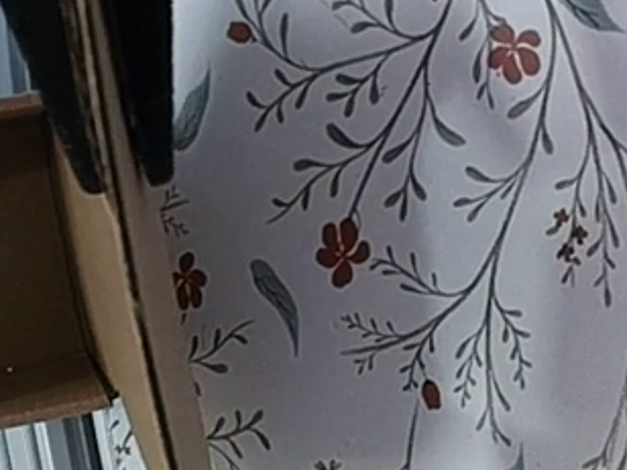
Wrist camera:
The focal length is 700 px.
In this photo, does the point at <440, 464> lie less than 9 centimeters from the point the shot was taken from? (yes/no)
no
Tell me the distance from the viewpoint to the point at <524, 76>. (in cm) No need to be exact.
17
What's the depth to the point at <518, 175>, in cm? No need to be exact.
17
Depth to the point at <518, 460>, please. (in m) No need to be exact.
0.17
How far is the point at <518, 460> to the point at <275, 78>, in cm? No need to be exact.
13
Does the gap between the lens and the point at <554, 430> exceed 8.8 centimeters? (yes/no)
yes
